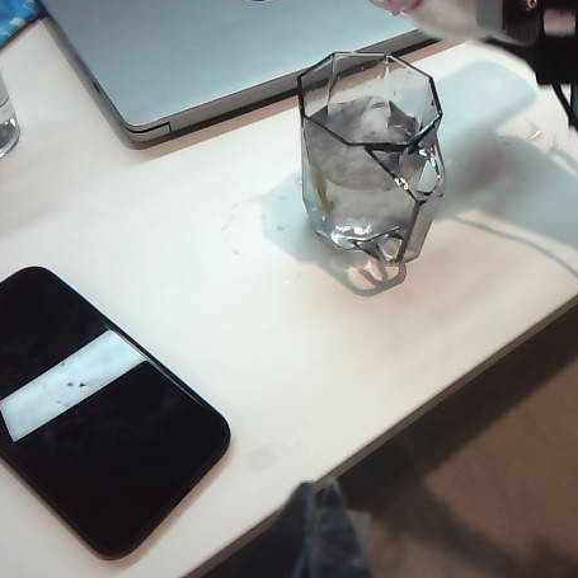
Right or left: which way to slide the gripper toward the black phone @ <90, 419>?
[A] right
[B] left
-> [B]
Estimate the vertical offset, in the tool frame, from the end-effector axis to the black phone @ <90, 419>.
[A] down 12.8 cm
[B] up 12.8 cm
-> [A]
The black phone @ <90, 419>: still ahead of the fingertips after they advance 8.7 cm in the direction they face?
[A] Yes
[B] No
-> [A]
